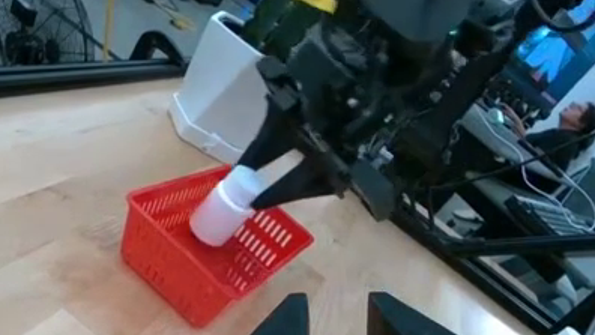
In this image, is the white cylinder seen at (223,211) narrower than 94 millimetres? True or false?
true
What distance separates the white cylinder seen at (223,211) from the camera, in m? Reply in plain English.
In this image, the depth of the white cylinder seen at (223,211) is roughly 0.422 metres.
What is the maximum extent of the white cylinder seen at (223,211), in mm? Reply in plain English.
The maximum extent of the white cylinder seen at (223,211) is roughly 78 millimetres.
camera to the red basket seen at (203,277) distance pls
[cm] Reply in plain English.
The range from the camera to the red basket seen at (203,277) is 34.9 centimetres.
